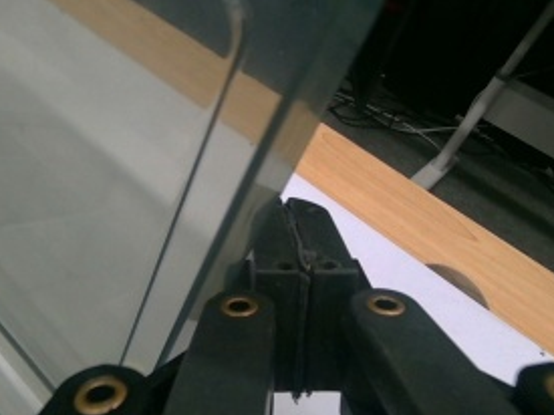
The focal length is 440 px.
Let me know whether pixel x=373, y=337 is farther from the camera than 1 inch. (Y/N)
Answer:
Y.
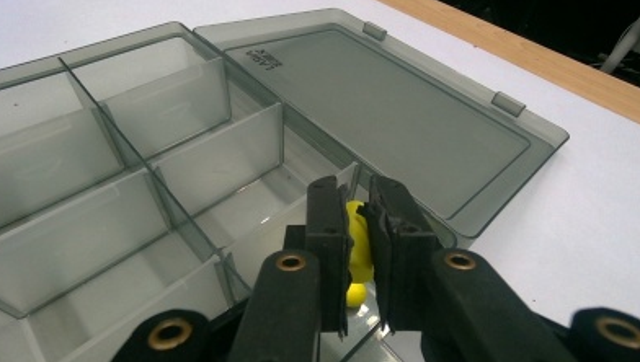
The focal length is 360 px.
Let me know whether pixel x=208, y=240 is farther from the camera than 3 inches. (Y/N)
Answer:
Y.
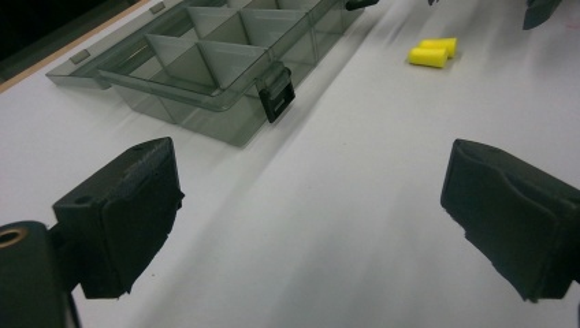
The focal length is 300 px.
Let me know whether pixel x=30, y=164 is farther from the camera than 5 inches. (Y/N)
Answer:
Y.
